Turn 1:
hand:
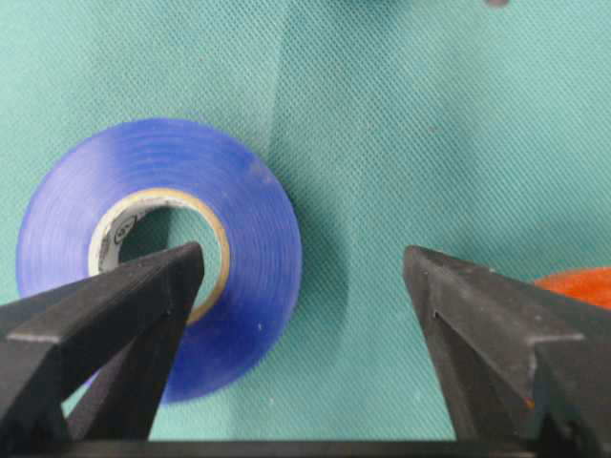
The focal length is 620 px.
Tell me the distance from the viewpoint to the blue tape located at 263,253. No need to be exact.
15 centimetres.
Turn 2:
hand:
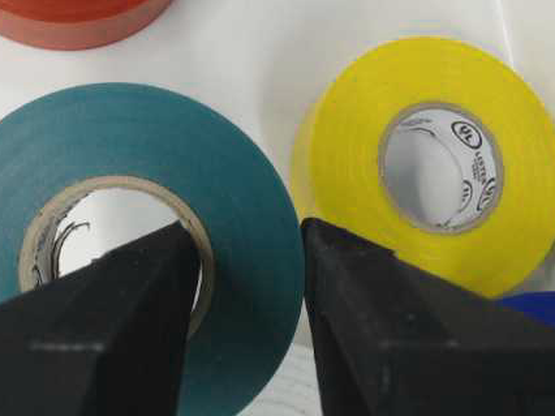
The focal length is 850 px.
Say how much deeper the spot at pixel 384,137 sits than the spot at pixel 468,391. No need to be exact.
15 centimetres.
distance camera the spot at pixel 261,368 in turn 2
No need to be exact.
15 centimetres.
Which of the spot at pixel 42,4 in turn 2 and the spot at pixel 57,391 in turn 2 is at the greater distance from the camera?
The spot at pixel 42,4 in turn 2.
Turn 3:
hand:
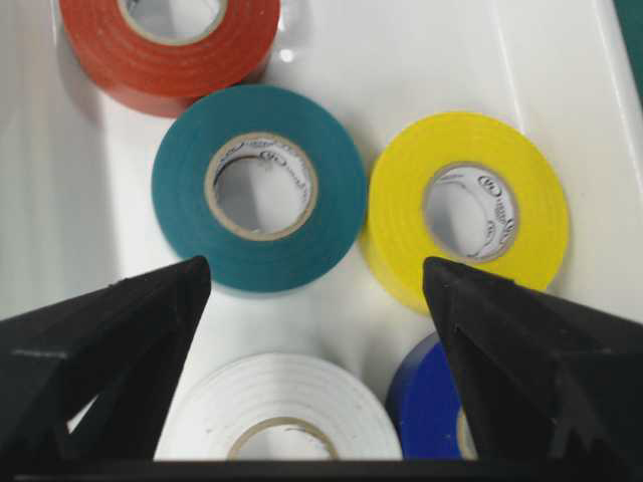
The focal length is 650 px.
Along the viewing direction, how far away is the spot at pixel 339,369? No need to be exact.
21 centimetres.
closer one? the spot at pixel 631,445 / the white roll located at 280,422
The spot at pixel 631,445.
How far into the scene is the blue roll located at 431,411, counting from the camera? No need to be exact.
21 centimetres.
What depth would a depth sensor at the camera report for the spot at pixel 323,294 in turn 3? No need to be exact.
23 centimetres.
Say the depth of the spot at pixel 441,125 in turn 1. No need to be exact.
18 centimetres.
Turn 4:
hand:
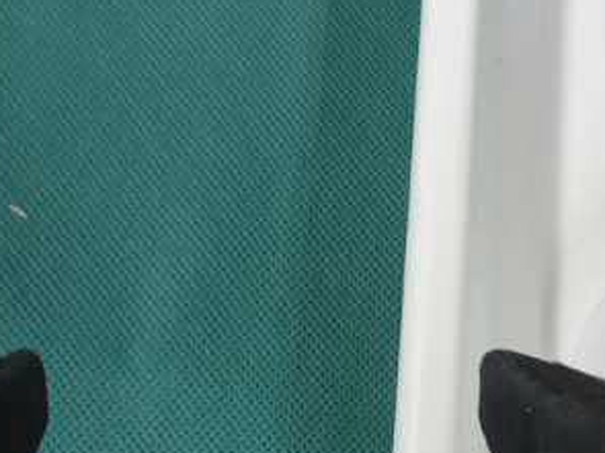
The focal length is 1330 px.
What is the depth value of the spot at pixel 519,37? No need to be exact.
28 centimetres.
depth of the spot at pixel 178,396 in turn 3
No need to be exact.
22 centimetres.
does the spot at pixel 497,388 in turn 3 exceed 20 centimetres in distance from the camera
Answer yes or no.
No.
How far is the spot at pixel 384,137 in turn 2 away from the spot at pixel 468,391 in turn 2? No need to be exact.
15 centimetres.
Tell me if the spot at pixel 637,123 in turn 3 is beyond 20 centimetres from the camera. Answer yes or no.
Yes.
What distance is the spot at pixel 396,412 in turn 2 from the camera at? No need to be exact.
9 centimetres.
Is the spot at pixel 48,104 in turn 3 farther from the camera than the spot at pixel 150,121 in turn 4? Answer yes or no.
No.
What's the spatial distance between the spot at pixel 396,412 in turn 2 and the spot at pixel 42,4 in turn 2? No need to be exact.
17 centimetres.
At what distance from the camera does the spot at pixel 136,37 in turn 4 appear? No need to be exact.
27 centimetres.
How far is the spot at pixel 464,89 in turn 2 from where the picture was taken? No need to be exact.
24 centimetres.
